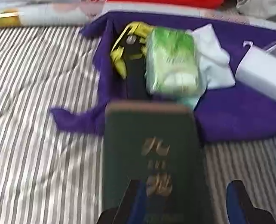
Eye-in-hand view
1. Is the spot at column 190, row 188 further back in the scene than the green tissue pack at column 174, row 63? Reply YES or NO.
NO
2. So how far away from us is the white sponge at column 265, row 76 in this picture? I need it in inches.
12.5 in
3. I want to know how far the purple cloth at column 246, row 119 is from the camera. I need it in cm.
26.6 cm
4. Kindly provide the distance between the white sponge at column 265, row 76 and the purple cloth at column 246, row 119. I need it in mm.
92 mm
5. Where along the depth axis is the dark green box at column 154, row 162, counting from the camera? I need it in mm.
192 mm
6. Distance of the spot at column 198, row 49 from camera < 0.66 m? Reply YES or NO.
YES
